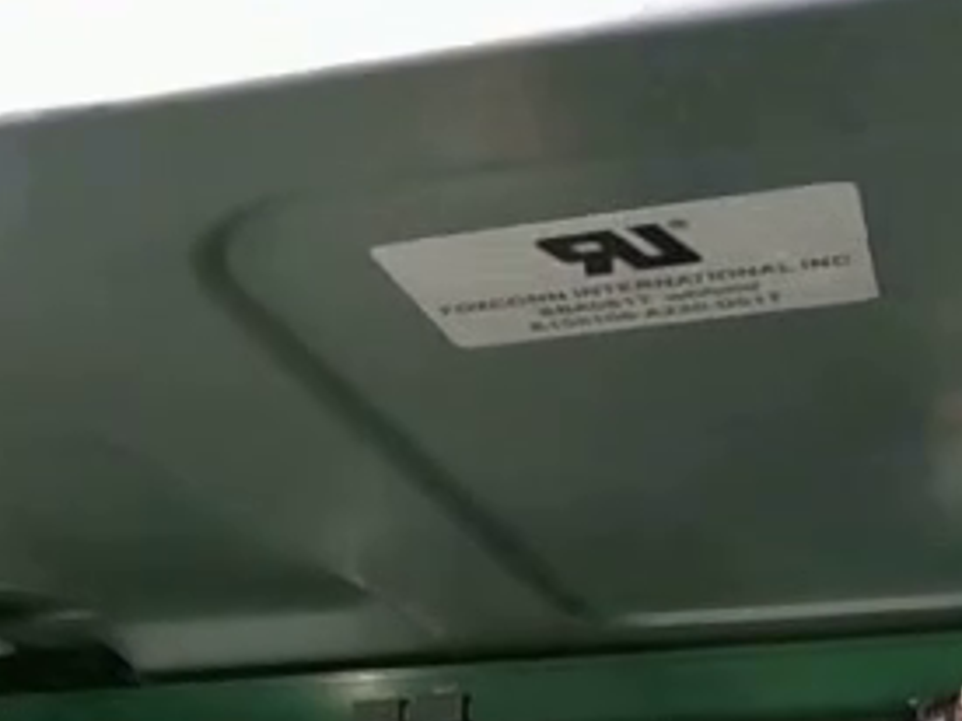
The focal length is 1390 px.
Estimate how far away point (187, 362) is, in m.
0.098
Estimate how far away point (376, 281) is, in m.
0.087
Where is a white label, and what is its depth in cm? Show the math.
Position in the image: (750, 253)
Endpoints: (412, 296), (867, 241)
Apparent span = sqrt((867 - 412)^2 + (296 - 241)^2) = 458 px
Physical span: about 2.9 cm
Depth = focal length * physical span / apparent span = 1390 * 2.9 / 458 = 8.8 cm
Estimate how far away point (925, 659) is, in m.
0.177
